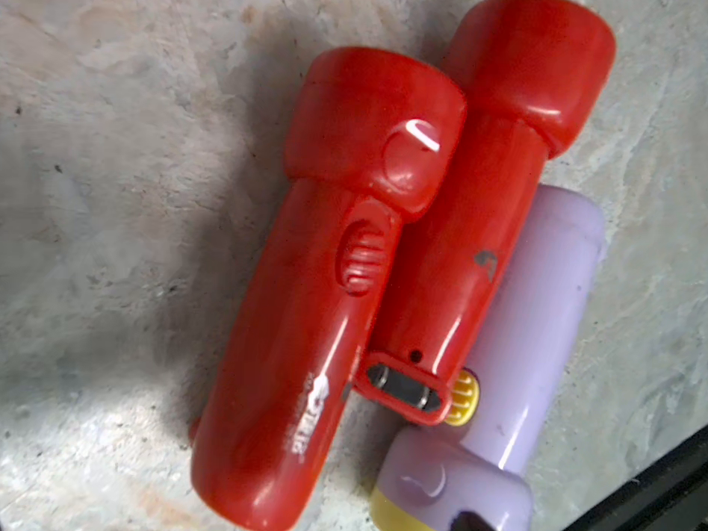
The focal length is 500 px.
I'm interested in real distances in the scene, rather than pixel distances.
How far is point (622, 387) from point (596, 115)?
0.379 ft

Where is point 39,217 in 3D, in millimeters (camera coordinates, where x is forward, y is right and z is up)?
(119, -84, 12)

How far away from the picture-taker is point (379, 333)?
0.153 metres

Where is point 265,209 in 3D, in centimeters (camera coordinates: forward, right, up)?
(15.7, -2.9, 1.6)

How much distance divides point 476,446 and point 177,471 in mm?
93

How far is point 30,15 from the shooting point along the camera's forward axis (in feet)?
0.367

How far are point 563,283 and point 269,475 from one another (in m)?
0.110

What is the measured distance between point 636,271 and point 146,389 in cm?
21.9

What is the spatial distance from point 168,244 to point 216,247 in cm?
1.5

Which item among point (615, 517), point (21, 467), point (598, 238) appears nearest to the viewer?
point (21, 467)

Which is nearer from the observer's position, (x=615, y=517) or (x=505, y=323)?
(x=505, y=323)

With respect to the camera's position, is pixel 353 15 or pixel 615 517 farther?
pixel 615 517

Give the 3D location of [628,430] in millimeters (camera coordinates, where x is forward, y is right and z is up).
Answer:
(274, 119, -70)

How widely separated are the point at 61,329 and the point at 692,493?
0.312 meters

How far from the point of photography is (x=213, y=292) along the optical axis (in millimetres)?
151

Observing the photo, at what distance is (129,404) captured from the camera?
14.0cm

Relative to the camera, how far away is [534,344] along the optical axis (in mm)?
178

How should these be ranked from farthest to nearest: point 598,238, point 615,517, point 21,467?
point 615,517, point 598,238, point 21,467

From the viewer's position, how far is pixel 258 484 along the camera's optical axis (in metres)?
0.130

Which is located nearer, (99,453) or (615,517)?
(99,453)

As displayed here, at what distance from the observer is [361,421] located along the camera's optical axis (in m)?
0.190

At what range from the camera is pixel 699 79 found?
0.267 meters

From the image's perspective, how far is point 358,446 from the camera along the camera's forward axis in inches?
7.50
